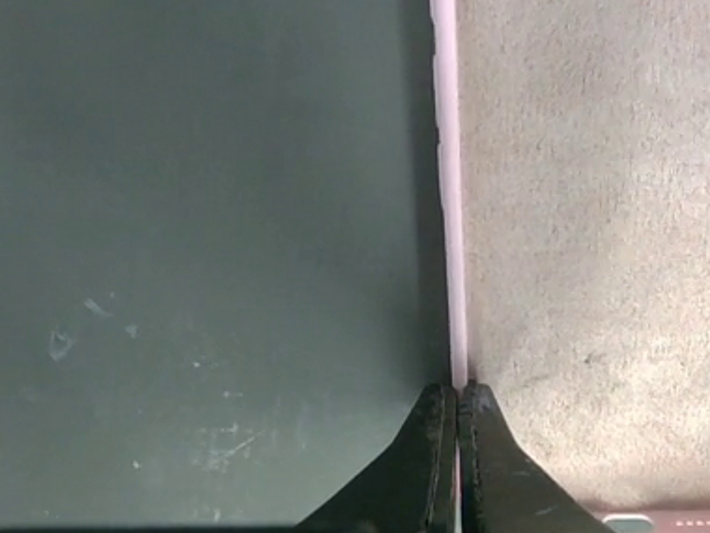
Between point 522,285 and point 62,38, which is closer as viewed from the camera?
point 62,38

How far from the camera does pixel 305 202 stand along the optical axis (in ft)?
0.42

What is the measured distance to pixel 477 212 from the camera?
5.18 inches

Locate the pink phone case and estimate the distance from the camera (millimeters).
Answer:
(651, 197), 130 millimeters

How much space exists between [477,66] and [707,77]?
4.0cm

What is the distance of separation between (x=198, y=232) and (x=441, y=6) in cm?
5.5

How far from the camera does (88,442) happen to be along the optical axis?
150 millimetres

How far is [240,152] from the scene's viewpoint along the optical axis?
123 millimetres

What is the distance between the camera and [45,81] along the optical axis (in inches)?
4.54

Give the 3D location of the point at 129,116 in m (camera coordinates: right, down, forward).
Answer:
(-0.034, -0.023, 0.119)

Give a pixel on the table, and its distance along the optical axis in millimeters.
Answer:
(129,232), 128 millimeters

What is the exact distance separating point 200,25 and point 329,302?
0.170ft

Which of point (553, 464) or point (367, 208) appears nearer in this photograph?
point (367, 208)

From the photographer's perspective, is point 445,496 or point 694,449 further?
point 694,449

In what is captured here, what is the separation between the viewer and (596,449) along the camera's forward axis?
0.519ft

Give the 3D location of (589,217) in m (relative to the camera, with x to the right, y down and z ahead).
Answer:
(0.044, -0.009, 0.132)

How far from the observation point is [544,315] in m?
0.14

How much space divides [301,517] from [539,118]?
0.336 feet

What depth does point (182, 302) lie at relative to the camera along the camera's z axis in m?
0.14
